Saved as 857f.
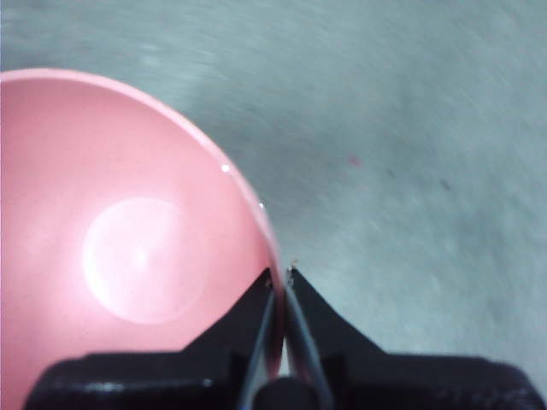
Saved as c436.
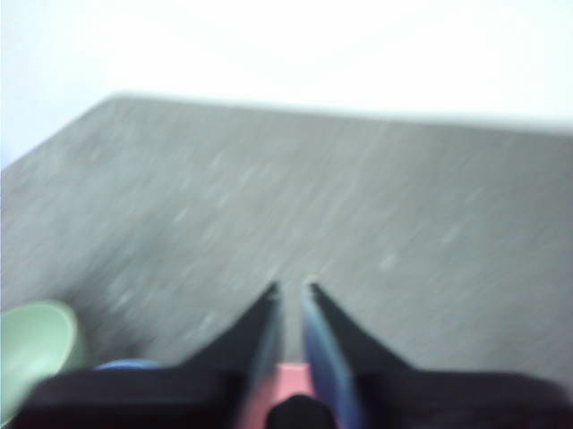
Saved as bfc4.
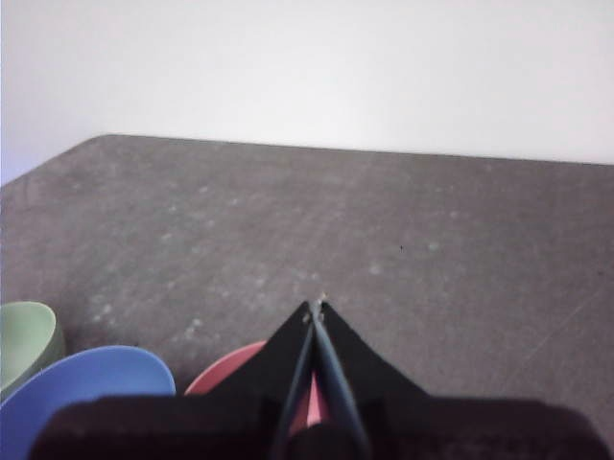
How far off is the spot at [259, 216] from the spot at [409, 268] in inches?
9.8 in.
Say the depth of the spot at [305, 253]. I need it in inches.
22.7 in.
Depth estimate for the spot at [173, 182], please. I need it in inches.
30.8 in.
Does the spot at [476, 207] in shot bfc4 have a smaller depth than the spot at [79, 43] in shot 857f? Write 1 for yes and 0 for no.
0
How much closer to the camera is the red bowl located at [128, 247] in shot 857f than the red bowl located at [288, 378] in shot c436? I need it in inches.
5.8 in.
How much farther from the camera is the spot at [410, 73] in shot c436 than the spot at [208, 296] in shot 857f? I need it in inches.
19.2 in.
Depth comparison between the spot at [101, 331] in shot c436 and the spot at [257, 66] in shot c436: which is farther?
The spot at [257, 66] in shot c436.
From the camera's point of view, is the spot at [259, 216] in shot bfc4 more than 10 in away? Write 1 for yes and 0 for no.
1
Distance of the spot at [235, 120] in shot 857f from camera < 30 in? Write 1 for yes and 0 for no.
1
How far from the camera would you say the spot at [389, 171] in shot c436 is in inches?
24.2 in.
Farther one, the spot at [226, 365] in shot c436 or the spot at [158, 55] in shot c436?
The spot at [158, 55] in shot c436.
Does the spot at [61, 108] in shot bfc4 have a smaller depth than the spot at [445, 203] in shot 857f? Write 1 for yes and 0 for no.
0
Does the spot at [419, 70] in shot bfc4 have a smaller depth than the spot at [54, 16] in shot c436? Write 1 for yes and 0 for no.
1
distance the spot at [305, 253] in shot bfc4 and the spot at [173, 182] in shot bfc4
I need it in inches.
13.3 in.
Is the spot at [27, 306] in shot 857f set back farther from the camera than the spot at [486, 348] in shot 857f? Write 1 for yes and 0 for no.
0
